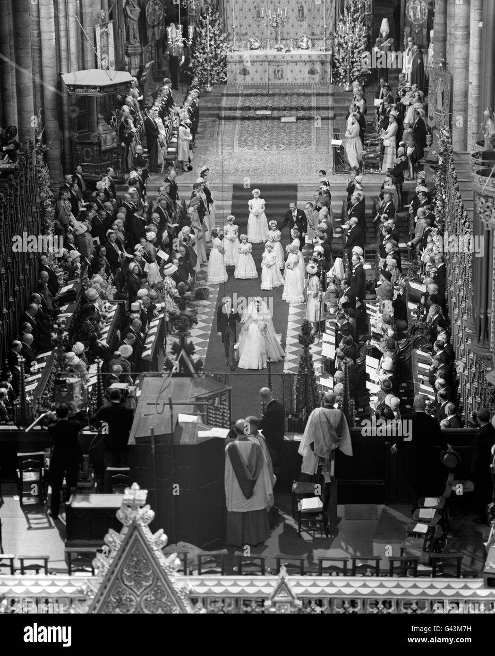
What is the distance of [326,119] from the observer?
38281 mm

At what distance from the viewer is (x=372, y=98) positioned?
131 ft

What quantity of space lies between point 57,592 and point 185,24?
22.5 meters

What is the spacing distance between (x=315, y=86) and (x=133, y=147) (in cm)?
447

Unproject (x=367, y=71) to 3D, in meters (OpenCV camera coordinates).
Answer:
(2.51, -5.38, 39.84)

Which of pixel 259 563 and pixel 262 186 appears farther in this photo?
pixel 262 186

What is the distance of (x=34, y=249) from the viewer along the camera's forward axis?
3095cm

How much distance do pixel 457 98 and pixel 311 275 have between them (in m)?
4.88

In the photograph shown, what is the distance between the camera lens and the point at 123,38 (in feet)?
128

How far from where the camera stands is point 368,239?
34.4 metres

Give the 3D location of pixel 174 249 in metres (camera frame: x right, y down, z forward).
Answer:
(-1.27, -1.35, 32.81)

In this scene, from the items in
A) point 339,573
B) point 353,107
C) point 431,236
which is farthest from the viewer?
point 353,107

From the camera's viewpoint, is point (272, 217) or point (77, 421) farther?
point (272, 217)

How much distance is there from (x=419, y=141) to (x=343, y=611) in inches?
739

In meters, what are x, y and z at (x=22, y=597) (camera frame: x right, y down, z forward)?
(-2.33, 2.79, 19.70)

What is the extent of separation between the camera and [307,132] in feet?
125

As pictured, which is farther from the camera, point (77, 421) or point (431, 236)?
point (431, 236)

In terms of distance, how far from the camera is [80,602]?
19531 mm

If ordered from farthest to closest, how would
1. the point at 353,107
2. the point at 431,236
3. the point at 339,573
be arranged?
the point at 353,107 → the point at 431,236 → the point at 339,573

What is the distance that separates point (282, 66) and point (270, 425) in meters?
15.5

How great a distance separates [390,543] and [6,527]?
4716 mm

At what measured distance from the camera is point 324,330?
3130 centimetres

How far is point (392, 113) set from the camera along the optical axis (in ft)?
122
